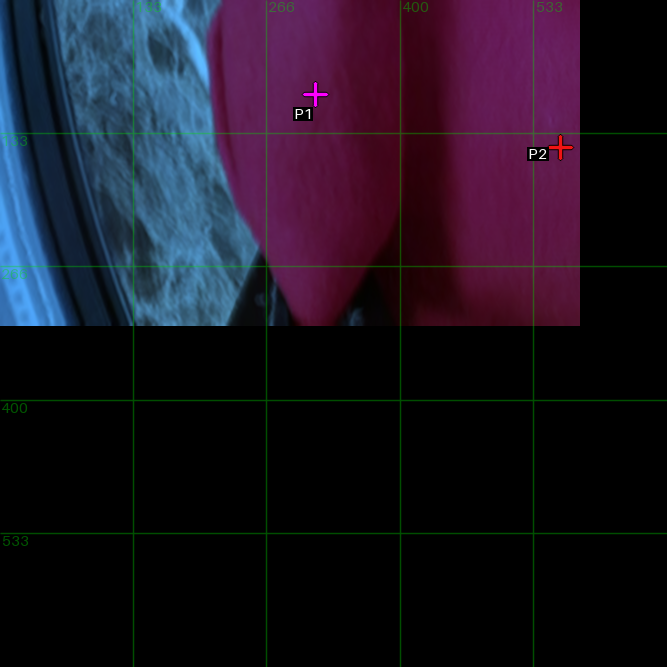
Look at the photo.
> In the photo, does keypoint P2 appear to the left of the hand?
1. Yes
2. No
2
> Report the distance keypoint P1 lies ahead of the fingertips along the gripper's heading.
0.6 centimeters.
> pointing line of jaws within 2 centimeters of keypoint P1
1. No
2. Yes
1
